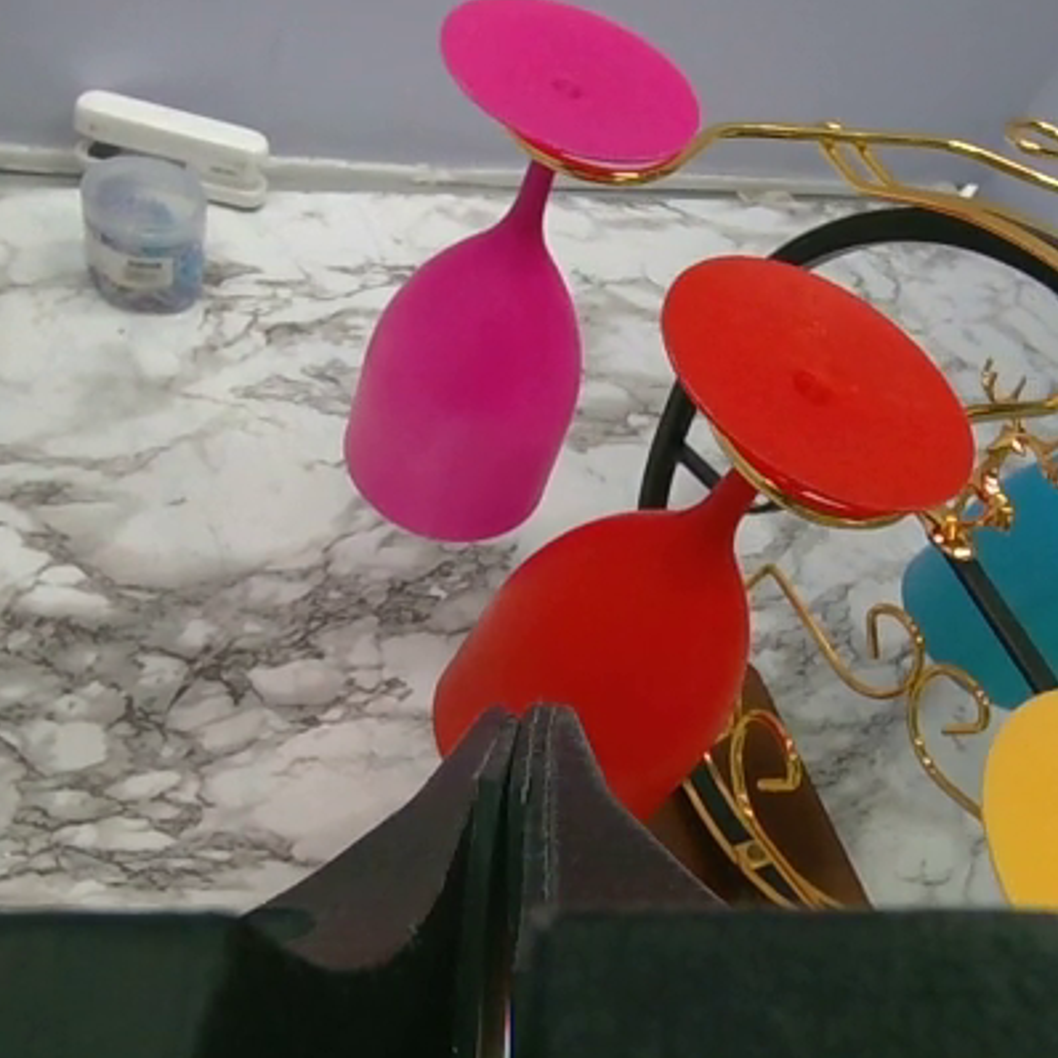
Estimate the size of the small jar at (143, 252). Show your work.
True size: about 7.7 cm
Edge pixels: (143, 158), (143, 312)
Apparent size = 312 - 158 = 154 px
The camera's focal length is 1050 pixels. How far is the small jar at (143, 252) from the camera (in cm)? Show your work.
Distance = focal length * true size / apparent size = 1050 * 7.7 / 154 = 52.5 cm
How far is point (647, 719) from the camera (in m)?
0.277
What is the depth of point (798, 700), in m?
0.534
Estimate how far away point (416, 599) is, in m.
0.493
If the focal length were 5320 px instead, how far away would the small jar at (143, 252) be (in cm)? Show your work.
Distance = focal length * true size / apparent size = 5320 * 7.7 / 154 = 266.0 cm
